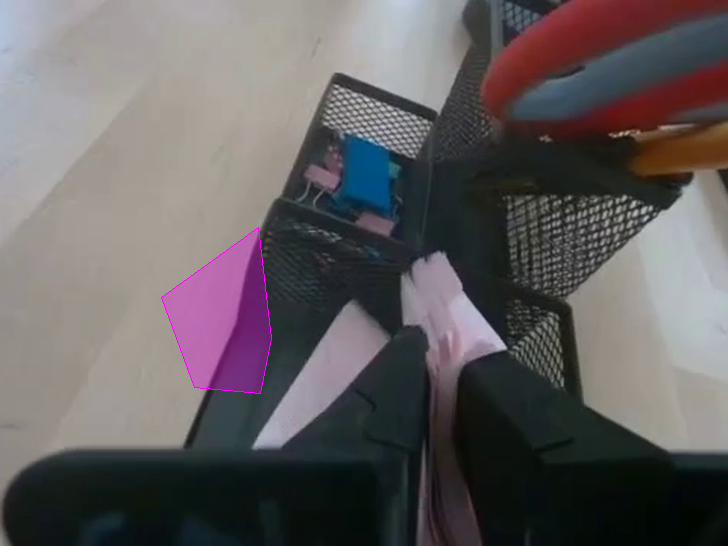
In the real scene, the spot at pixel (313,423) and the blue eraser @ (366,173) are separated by 17.0 cm, point to point.
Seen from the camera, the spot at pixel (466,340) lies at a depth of 9.3 cm.
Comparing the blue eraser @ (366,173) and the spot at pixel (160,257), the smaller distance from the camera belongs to the spot at pixel (160,257).
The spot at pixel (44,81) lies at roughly 22.4 cm from the camera.
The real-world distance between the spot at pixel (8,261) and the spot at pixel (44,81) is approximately 10.4 cm.
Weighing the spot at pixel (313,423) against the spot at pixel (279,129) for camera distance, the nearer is the spot at pixel (313,423).
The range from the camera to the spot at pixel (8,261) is 16.6 cm.
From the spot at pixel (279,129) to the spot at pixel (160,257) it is 10.0 cm.
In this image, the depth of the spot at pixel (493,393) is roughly 7.3 cm.
